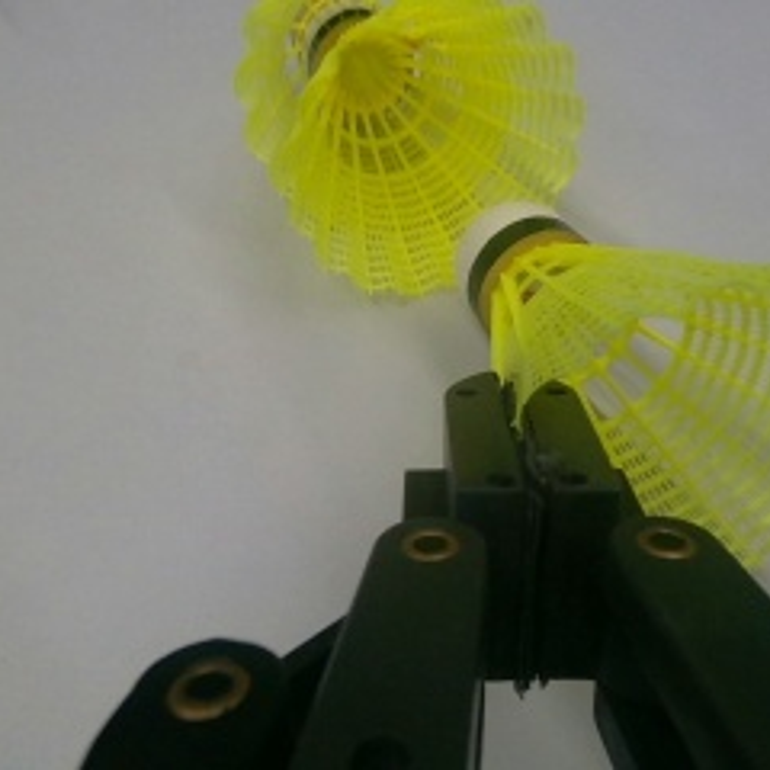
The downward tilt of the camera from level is 54°.
